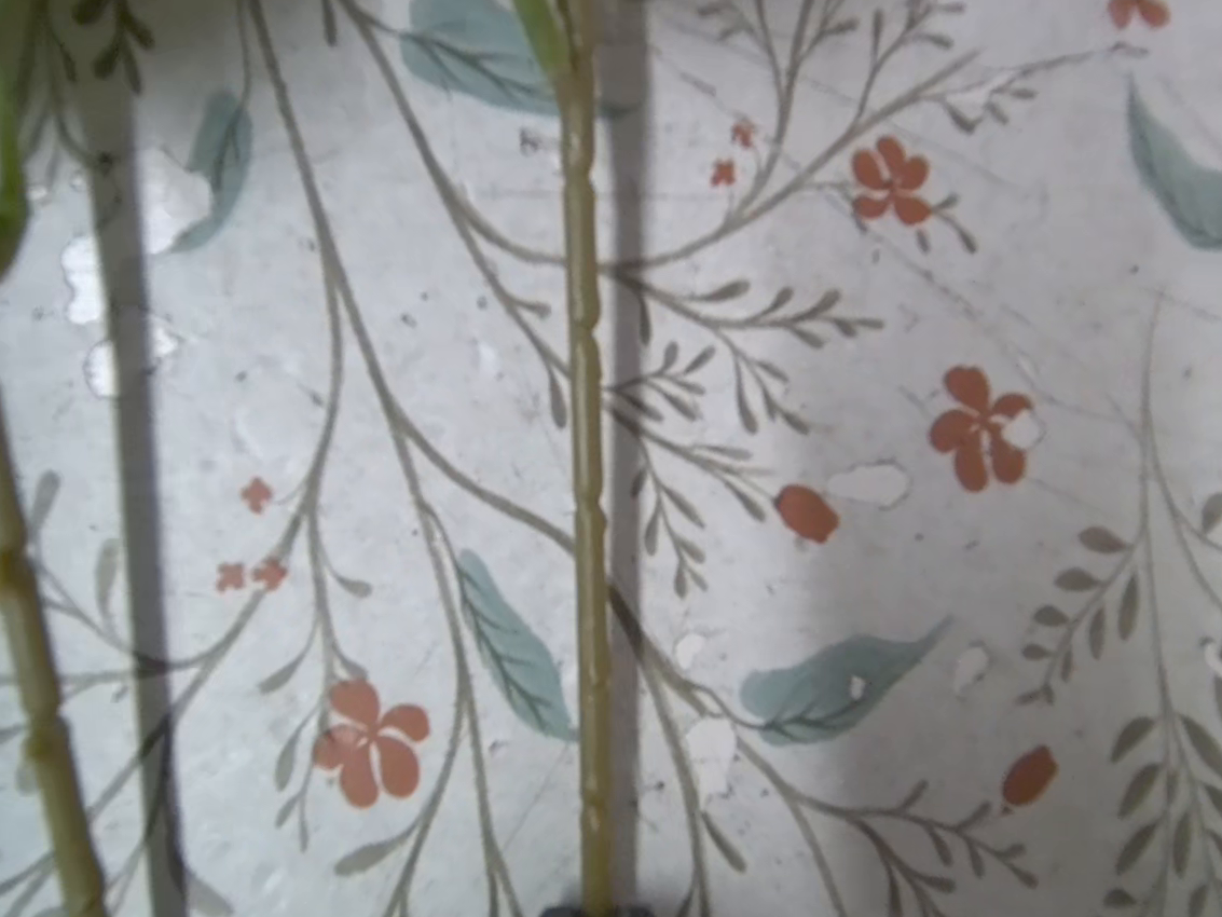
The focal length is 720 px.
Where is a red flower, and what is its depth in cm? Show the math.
Pixel: (362, 741)
Edges: (325, 732), (417, 761)
Size in pixels = √((417 − 325)² + (761 − 732)²) = 96 px
True size ≈ 1.3 cm
Distance from the camera = focal length × true size / size in pixels = 720 × 1.3 / 96 = 9.8 cm
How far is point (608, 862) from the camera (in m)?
0.100
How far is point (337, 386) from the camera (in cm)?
9.7
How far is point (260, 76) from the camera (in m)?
0.097
